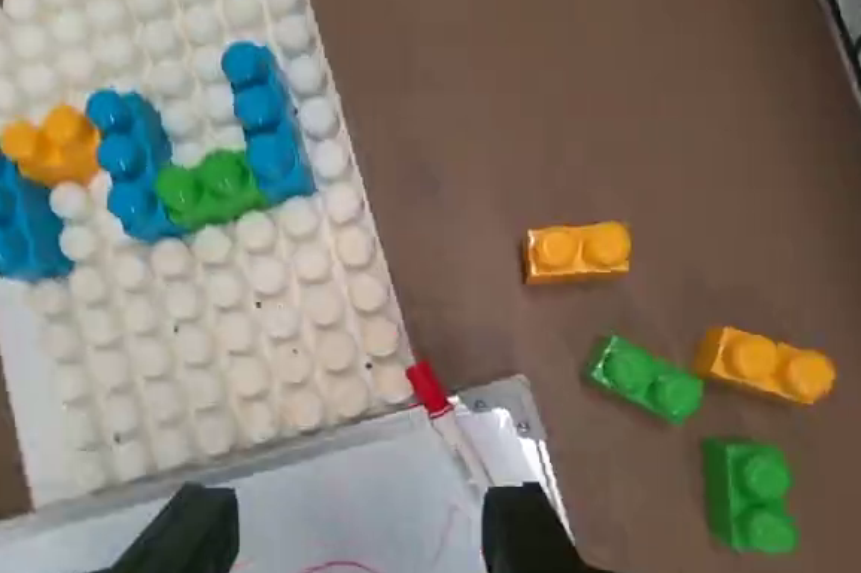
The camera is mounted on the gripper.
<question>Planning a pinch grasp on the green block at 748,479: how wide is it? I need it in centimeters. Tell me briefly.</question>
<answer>Probably around 5.2 centimeters.</answer>
